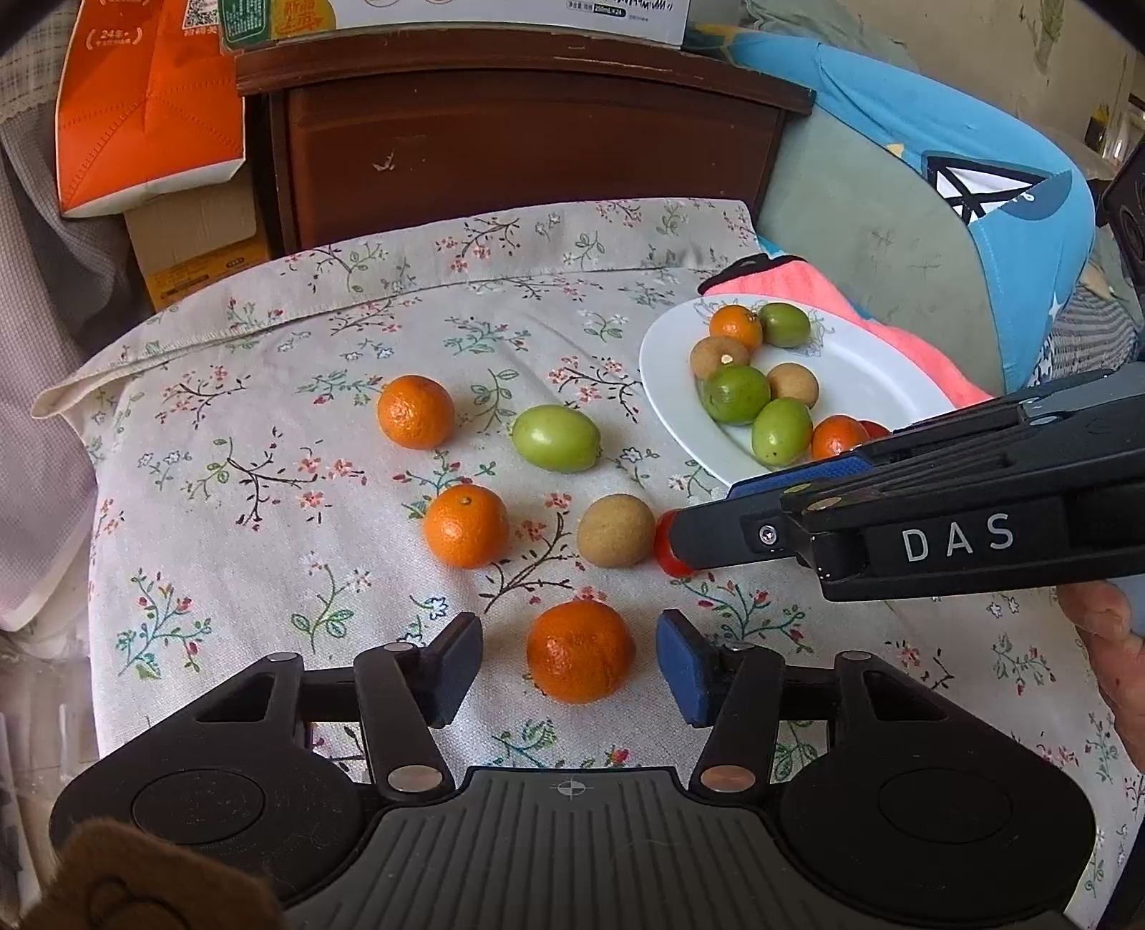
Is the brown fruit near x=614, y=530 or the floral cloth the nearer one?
the brown fruit
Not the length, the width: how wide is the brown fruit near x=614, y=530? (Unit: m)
0.027m
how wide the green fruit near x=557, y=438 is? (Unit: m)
0.037m
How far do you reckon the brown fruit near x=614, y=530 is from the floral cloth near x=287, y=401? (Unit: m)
0.174m
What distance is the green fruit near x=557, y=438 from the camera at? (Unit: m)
0.212m
